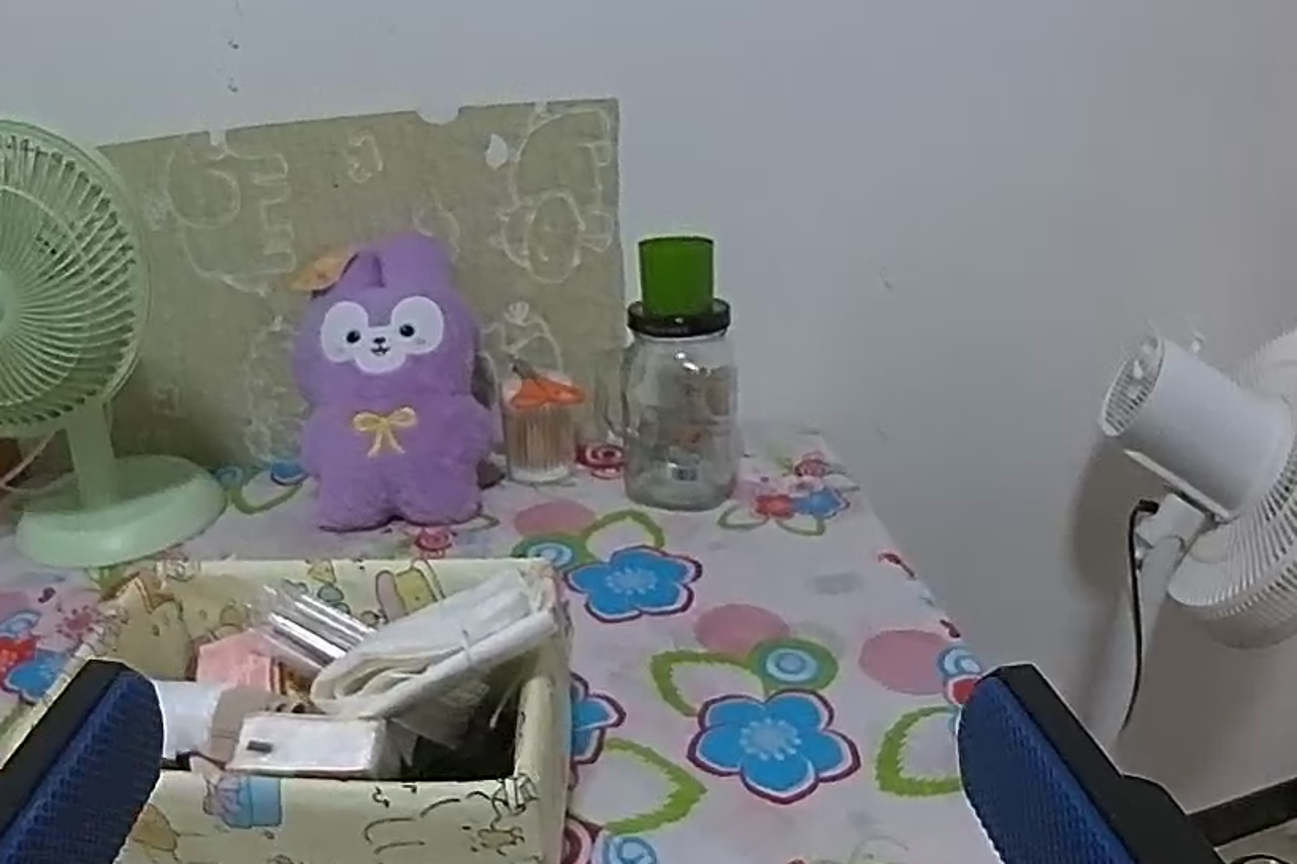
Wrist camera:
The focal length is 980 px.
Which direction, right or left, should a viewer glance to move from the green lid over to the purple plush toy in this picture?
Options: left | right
left
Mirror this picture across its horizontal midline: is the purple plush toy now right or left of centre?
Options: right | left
left
